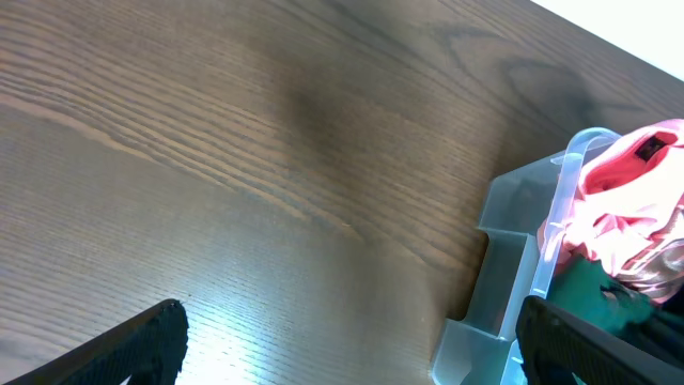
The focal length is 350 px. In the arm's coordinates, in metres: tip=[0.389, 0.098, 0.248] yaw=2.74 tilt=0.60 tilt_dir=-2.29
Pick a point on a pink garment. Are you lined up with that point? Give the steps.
Pink garment: at (631, 186)
Where the gripper would land if it went straight down: (287, 255)
Error right in the image ≈ 0.229 m
Error up in the image ≈ 0.057 m
Image right, in the arm's axes = (cos(yaw), sin(yaw)) = (cos(2.74), sin(2.74)) = (-0.920, 0.391)
Image up, in the arm's axes = (-sin(yaw), cos(yaw)) = (-0.391, -0.920)
Move = error right * image right + error up * image up = 0.229 * (-0.920, 0.391) + 0.057 * (-0.391, -0.920) = (-0.233, 0.037) m
Target = tip + move = (0.389, 0.098) + (-0.233, 0.037) = (0.156, 0.135) m
Distance to move = sqrt((-0.233)^2 + 0.037^2) = 0.236 m
Lined up (within 0.02 m)? 0.236 >= 0.02, so no
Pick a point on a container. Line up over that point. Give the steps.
Container: at (478, 358)
Where the gripper would land if it went straight down: (287, 255)
Error right in the image ≈ 0.168 m
Error up in the image ≈ -0.088 m
Image right, in the arm's axes = (cos(yaw), sin(yaw)) = (cos(2.74), sin(2.74)) = (-0.920, 0.391)
Image up, in the arm's axes = (-sin(yaw), cos(yaw)) = (-0.391, -0.920)
Move = error right * image right + error up * image up = 0.168 * (-0.920, 0.391) + (-0.088) * (-0.391, -0.920) = (-0.120, 0.147) m
Target = tip + move = (0.389, 0.098) + (-0.120, 0.147) = (0.269, 0.245) m
Distance to move = sqrt((-0.120)^2 + 0.147^2) = 0.190 m
Lined up before the move (within 0.02 m)? 0.190 >= 0.02, so no
